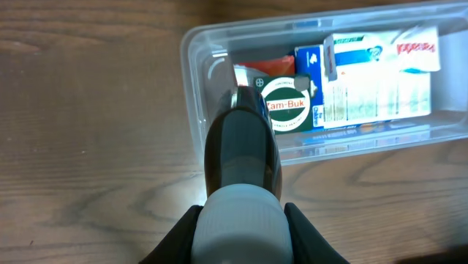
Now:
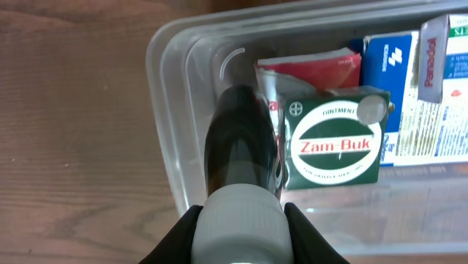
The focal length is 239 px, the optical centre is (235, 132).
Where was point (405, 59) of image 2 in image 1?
[318, 60]
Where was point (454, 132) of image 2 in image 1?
[354, 104]
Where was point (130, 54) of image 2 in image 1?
[145, 63]
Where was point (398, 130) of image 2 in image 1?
[322, 104]
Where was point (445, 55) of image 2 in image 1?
[334, 53]
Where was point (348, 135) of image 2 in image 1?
[291, 98]
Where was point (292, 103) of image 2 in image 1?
[257, 79]
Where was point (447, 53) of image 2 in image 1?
[335, 52]
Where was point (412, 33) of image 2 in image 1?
[319, 46]
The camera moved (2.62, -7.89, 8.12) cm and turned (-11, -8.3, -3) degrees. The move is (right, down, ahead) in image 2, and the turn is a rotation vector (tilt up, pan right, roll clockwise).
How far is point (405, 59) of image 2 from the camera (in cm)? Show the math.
In image 1: (318, 60)
Lens distortion: small
With the camera's turn undone = (318, 60) rotated by (11, 8.3, 3) degrees = (374, 5)
Shift in y = 5 - 59 = -54 px
Pixels from centre = 5 - 132 = -127 px
Depth = (focal length * move down - pixels from centre * move ahead) / shift = (239 * (-7.89) - (-127) * 8.12) / (-54) = (-1885.71 - (-1031.24)) / (-54) = -854.47 / (-54) = 15.8 cm
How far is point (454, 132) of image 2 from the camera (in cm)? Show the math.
In image 1: (354, 104)
Lens distortion: small
With the camera's turn undone = (354, 104) rotated by (11, 8.3, 3) degrees = (410, 59)
Shift in y = 59 - 132 = -73 px
Pixels from centre = 59 - 132 = -73 px
Depth = (focal length * move down - pixels from centre * move ahead) / shift = (239 * (-7.89) - (-73) * 8.12) / (-73) = (-1885.71 - (-592.76)) / (-73) = -1292.95 / (-73) = 17.7 cm
